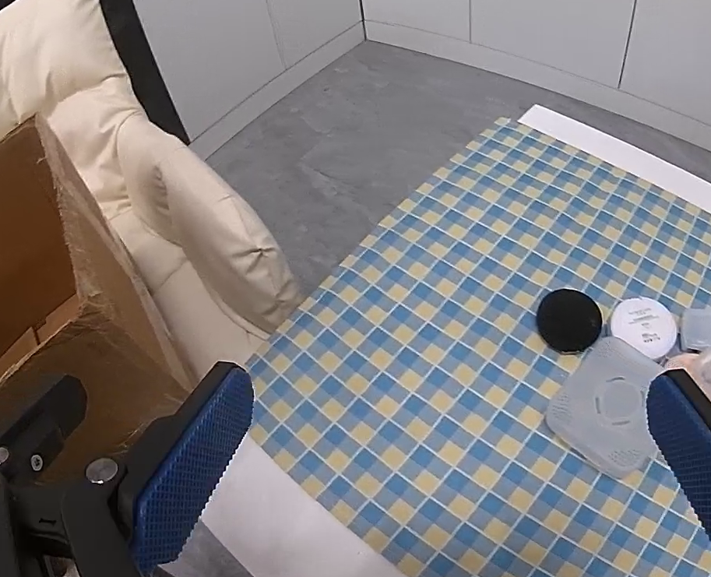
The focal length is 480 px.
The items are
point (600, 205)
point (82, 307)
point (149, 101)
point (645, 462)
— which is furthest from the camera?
point (149, 101)

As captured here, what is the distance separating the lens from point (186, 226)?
0.438 metres

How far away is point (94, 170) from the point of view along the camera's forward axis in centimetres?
56.8

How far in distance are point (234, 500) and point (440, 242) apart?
0.278 m

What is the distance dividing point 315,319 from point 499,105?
1.063 metres

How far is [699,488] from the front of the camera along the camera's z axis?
7.0 centimetres

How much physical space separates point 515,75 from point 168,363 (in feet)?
4.270

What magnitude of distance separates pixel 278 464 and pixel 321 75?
4.519ft

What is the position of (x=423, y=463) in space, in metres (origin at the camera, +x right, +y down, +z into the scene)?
(0.043, 0.123, 0.318)

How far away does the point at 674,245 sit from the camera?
36.8 centimetres

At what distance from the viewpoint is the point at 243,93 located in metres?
1.289

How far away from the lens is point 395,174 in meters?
1.132

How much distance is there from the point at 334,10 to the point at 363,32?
0.585ft

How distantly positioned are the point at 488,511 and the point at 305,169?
3.422 ft

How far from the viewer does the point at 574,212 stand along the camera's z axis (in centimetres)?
40.9

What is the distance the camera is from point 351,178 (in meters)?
1.155

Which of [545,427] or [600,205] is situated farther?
[600,205]

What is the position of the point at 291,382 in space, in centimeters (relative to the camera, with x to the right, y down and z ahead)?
(-5.1, 7.4, 37.0)

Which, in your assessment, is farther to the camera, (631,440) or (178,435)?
(631,440)

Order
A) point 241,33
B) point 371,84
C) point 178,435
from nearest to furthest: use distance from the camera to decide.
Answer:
point 178,435 → point 241,33 → point 371,84

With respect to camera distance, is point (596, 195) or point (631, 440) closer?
point (631, 440)

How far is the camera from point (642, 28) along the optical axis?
2.870ft

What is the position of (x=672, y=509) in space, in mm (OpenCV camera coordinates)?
(208, 164, 254)
